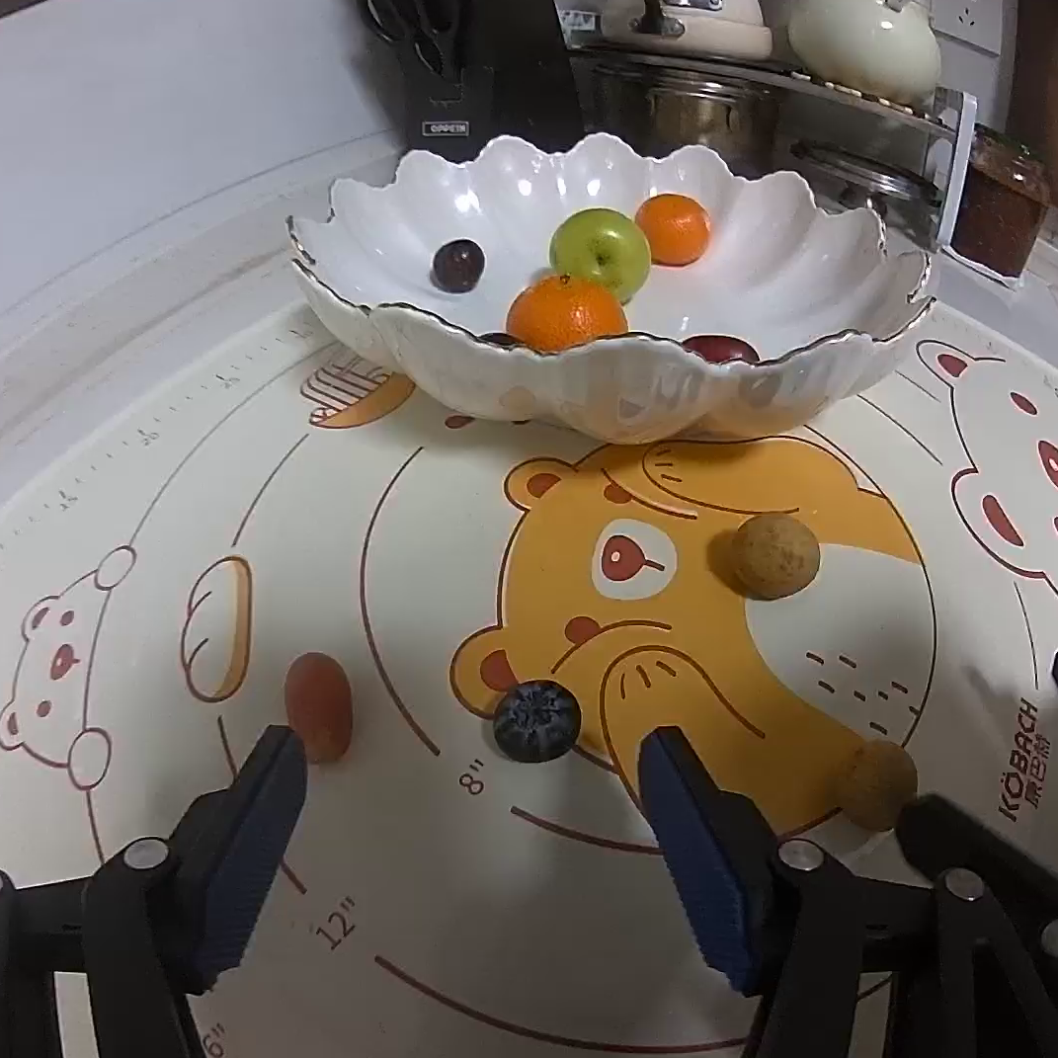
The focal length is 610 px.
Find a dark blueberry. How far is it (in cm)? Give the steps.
Pixel: (539, 716)
Edge pixels: (493, 721), (580, 721)
Apparent span = 580 - 493 = 87 px
Actual span: about 2.1 cm
Depth = focal length * actual span / apparent span = 610 * 2.1 / 87 = 14.7 cm
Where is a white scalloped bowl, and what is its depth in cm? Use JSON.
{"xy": [798, 279], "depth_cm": 26.3}
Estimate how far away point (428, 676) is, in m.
0.166
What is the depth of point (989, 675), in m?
0.144
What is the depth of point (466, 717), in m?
0.158
